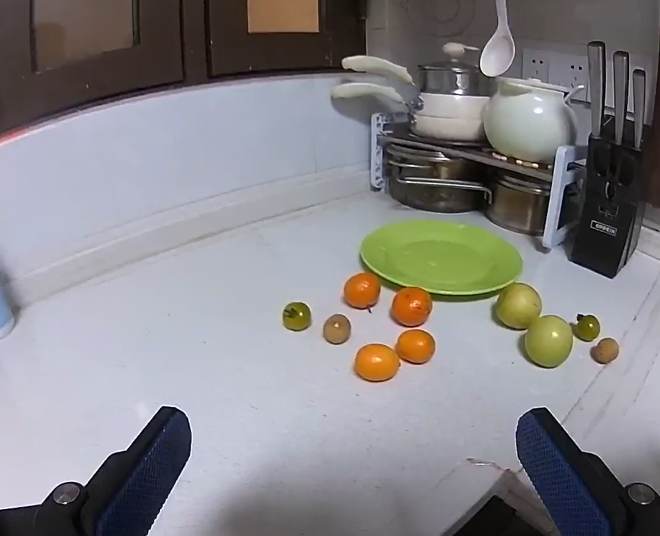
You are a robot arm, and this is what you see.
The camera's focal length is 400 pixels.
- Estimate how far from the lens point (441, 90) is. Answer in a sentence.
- Along the camera's viewing axis, point (441, 90) is 63.9 cm out.
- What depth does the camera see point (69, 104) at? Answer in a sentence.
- The depth of point (69, 104) is 48.8 cm.
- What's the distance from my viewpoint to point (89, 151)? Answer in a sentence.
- Looking through the camera, point (89, 151) is about 48.9 cm away.
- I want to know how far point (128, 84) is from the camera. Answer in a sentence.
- From the look of it, point (128, 84) is 53.7 cm from the camera.
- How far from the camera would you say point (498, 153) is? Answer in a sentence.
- Point (498, 153) appears at a camera distance of 57.8 cm.
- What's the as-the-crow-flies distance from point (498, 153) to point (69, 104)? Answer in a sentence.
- Going straight from point (498, 153) to point (69, 104) covers 68.9 cm.
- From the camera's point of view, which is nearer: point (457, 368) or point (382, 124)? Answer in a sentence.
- Looking at point (457, 368) and point (382, 124), the camera sits closer to point (457, 368).
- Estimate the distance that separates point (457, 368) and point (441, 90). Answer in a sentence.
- Point (441, 90) lies at a distance from point (457, 368) of about 51.6 cm.
